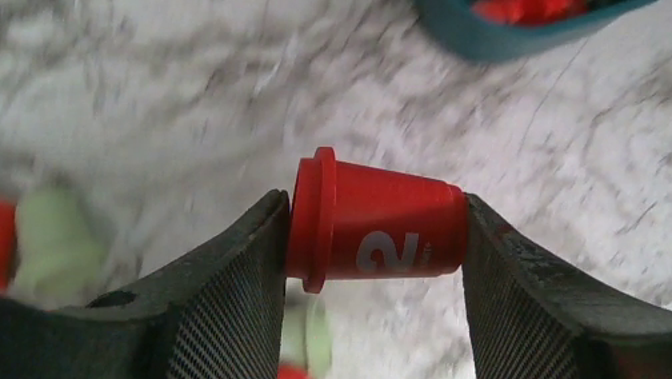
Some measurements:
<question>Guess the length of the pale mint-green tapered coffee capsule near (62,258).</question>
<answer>Roughly 5.3cm</answer>
